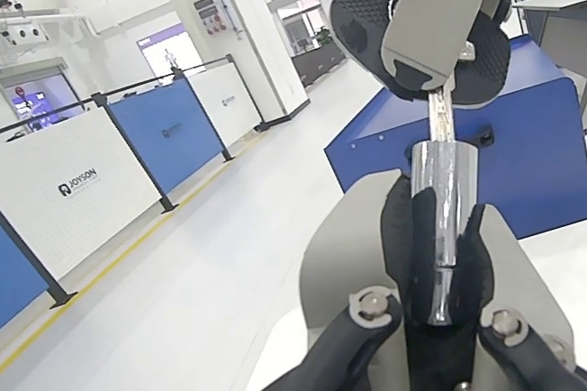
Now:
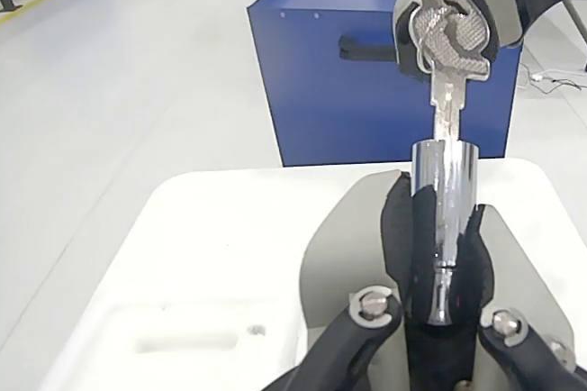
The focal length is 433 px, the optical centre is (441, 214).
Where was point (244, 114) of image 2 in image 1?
hidden
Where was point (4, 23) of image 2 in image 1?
[167, 220]
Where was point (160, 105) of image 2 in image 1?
[290, 257]
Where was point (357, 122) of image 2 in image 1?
hidden
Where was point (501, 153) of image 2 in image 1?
out of view
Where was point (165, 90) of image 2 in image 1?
[292, 243]
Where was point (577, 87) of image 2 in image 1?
out of view
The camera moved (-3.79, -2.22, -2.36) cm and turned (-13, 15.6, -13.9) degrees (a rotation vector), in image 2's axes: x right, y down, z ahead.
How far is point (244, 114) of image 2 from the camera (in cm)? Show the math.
Same point in image 1: hidden, so can't triangulate
Estimated depth ≈ 202.2 cm
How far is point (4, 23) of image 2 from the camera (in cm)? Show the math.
Same point in image 1: (167, 220)
Lens distortion: too large to triangulate
Estimated depth ≈ 290.6 cm
